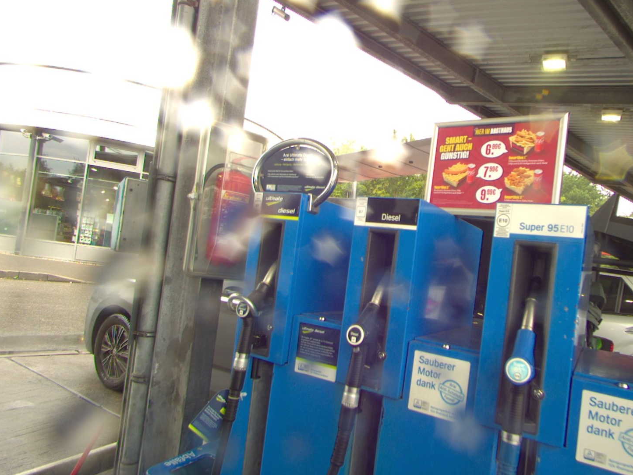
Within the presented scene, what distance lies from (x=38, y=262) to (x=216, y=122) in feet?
39.6

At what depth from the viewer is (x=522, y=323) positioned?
2.14 metres

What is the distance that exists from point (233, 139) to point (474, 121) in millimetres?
1088

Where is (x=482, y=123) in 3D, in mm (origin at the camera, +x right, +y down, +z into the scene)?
(543, -357, 1375)

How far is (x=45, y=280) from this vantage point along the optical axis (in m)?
10.1

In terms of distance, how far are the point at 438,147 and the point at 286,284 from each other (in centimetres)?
175

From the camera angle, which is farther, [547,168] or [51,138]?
[51,138]

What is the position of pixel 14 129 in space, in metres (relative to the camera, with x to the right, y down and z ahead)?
(-9.14, -3.15, 14.26)

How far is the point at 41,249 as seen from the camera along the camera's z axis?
1381 cm

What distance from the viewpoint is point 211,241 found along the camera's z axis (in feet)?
5.87

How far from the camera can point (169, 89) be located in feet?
7.12

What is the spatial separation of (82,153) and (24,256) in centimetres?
446

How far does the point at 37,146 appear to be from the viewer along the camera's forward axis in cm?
1398

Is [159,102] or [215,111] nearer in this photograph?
[215,111]

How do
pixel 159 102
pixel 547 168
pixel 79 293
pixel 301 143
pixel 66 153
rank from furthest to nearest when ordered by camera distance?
pixel 66 153
pixel 79 293
pixel 159 102
pixel 301 143
pixel 547 168

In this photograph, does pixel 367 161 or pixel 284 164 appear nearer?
pixel 284 164

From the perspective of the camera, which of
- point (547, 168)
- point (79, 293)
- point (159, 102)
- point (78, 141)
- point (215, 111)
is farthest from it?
point (78, 141)

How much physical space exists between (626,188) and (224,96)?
17.7 meters

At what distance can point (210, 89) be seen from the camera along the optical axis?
2115 millimetres

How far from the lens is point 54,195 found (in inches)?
722

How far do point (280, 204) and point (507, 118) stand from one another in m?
0.77

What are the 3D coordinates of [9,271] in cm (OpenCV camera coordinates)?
(-647, 71, 985)

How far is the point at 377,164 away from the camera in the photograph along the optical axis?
569 inches
